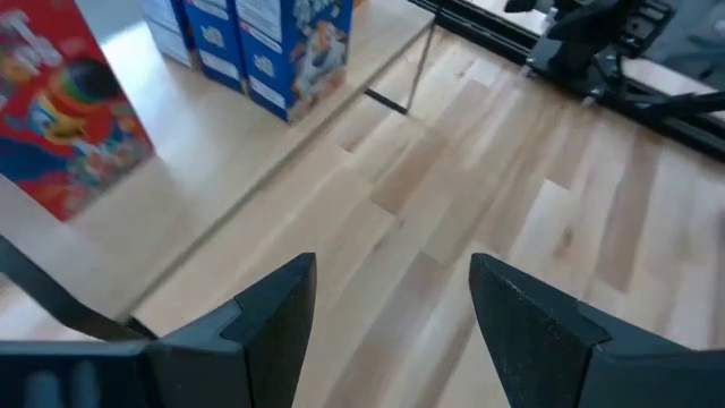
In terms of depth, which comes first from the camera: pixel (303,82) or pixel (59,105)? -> pixel (59,105)
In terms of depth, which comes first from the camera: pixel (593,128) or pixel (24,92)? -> pixel (24,92)
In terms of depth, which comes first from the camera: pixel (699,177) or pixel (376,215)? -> pixel (376,215)
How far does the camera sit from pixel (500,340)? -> 8.7cm
